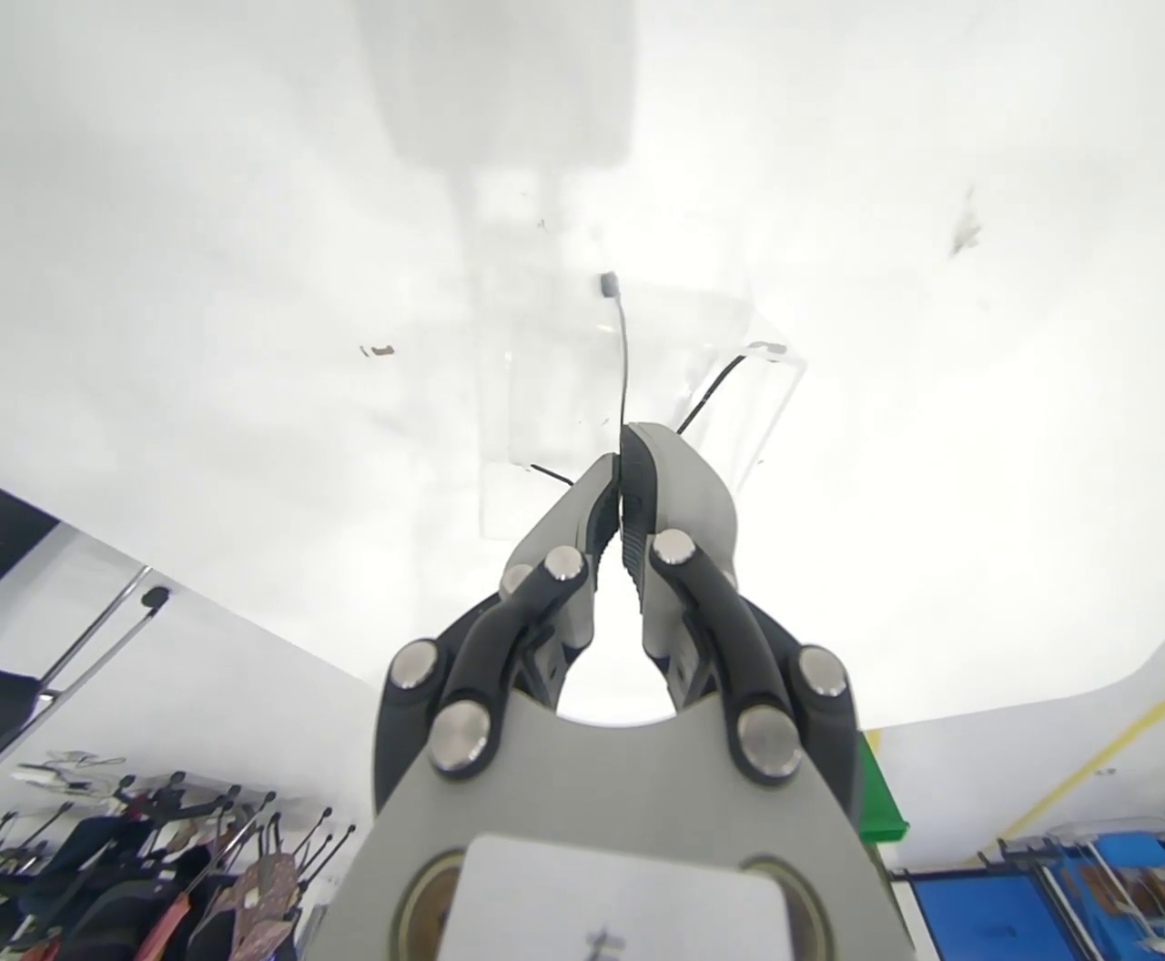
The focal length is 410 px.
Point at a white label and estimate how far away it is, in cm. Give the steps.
Location: (528, 899)
Edge pixels: (454, 898), (783, 898)
Span in the image = 783 − 454 = 329 px
Actual span ≈ 3.6 cm
Depth = focal length × actual span ÷ span in the image = 410 × 3.6 ÷ 329 = 4.5 cm
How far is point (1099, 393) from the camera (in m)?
0.173
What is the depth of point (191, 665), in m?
1.637
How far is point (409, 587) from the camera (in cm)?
24.8
